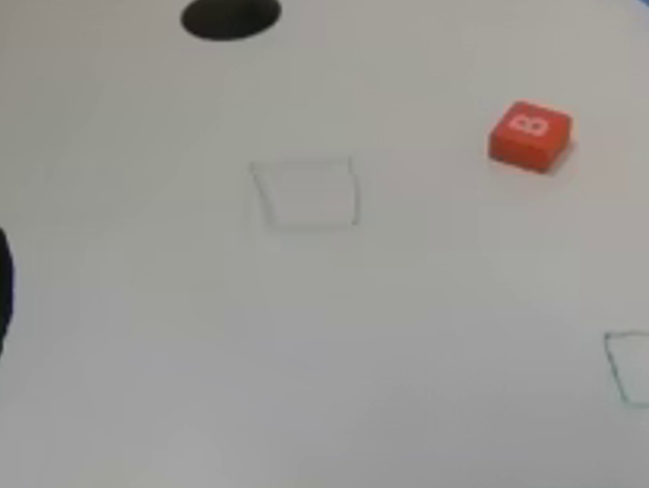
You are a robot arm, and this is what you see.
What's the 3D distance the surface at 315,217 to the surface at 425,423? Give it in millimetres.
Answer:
127
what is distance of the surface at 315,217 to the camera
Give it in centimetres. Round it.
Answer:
47
